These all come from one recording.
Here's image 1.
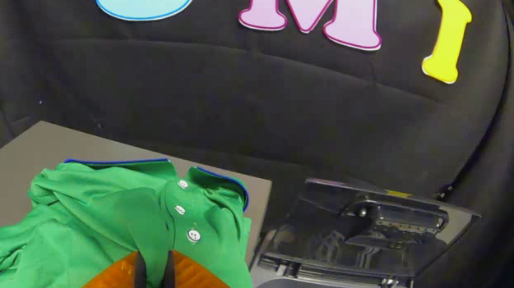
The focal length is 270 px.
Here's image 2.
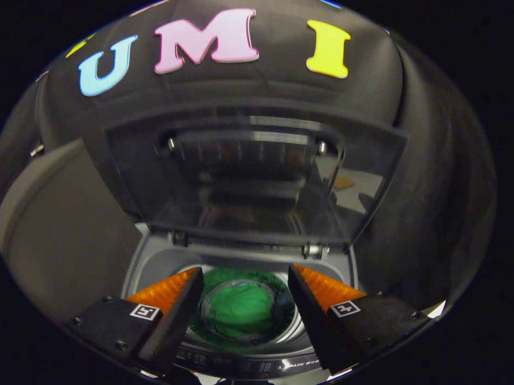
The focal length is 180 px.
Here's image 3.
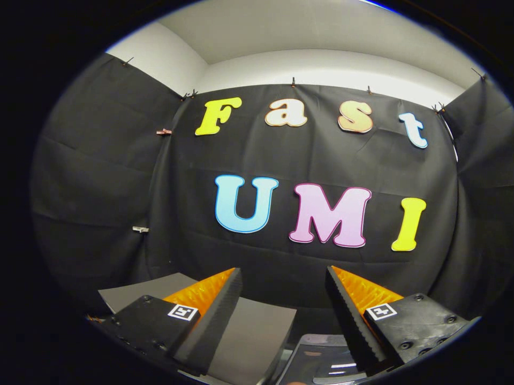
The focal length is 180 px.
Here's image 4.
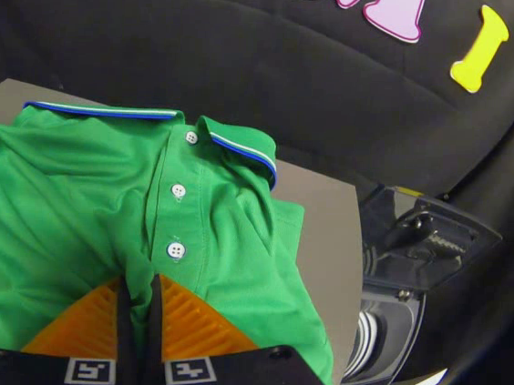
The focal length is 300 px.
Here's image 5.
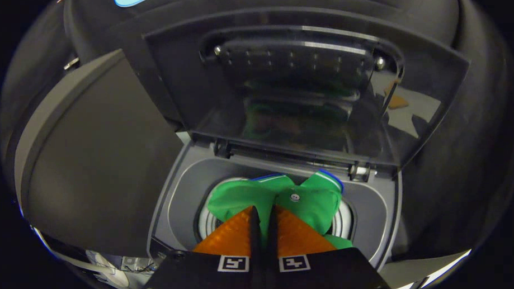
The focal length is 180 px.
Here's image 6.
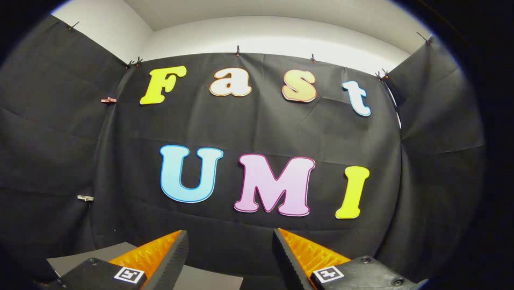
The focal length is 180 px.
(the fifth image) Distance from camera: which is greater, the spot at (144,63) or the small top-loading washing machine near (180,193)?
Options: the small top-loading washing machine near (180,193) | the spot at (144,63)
the spot at (144,63)
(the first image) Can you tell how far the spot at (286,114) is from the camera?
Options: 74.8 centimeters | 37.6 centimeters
74.8 centimeters
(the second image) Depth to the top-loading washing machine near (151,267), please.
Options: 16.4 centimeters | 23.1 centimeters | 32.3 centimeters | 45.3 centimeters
23.1 centimeters
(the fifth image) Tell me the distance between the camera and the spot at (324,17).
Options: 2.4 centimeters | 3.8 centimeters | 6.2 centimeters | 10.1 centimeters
10.1 centimeters
